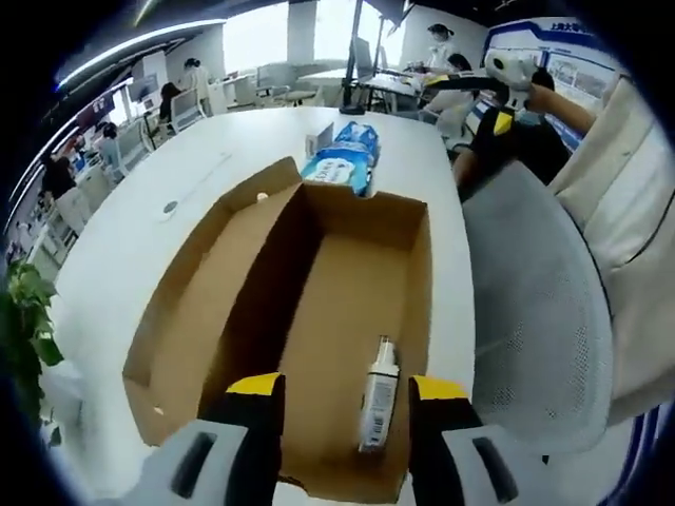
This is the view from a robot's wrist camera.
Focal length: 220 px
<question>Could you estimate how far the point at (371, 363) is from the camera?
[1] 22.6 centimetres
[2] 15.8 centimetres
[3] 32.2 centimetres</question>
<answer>[1] 22.6 centimetres</answer>
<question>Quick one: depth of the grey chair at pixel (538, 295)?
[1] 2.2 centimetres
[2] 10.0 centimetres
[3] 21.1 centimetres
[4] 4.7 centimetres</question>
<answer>[3] 21.1 centimetres</answer>
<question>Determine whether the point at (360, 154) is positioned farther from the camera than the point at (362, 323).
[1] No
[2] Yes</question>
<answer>[2] Yes</answer>
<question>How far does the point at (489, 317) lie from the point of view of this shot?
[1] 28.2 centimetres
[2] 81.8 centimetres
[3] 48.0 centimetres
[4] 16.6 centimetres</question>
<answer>[1] 28.2 centimetres</answer>
